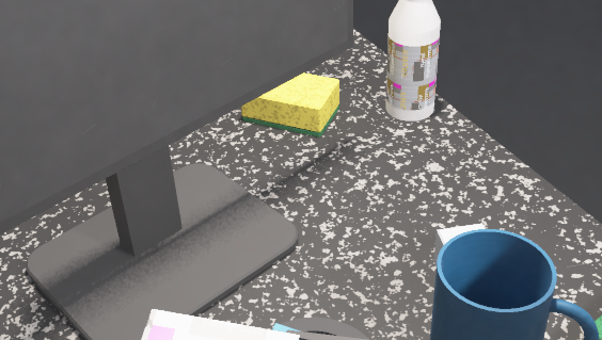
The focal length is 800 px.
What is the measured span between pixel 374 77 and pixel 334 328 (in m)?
0.441

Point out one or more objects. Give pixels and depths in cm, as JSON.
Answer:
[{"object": "sponge", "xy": [297, 106], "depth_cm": 88.1}, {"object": "monitor", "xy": [57, 79], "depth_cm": 58.5}, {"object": "bottle", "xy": [413, 51], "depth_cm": 85.9}, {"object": "mug", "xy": [494, 336], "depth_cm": 58.3}]

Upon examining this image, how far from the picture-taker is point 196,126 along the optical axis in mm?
710

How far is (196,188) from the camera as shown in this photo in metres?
0.820

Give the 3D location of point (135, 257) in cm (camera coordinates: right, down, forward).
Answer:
(-15.4, 8.1, 74.4)

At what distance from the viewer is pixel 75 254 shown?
2.459ft

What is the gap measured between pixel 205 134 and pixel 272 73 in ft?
0.615

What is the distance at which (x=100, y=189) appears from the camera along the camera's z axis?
839mm

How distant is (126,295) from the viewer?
0.707 m

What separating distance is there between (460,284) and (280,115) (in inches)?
12.61

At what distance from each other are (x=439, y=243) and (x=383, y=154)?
0.178 meters

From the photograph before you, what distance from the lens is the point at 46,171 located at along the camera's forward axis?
24.24 inches

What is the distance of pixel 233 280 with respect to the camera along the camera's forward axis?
0.717 metres

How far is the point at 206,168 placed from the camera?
84.4 cm

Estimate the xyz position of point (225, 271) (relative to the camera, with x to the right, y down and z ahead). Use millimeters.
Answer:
(-68, 91, 727)
